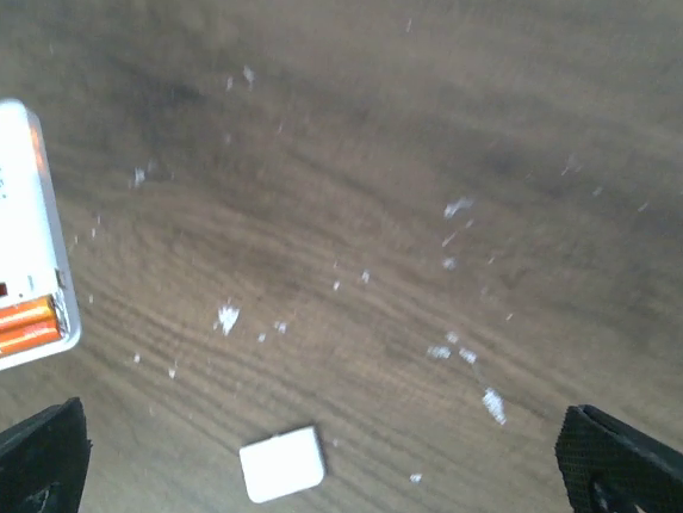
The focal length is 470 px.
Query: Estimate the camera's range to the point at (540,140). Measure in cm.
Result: 38.0 centimetres
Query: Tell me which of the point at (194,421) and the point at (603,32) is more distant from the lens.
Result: the point at (603,32)
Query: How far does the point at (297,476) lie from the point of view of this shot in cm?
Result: 30.4 centimetres
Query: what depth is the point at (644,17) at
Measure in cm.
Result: 40.9 centimetres
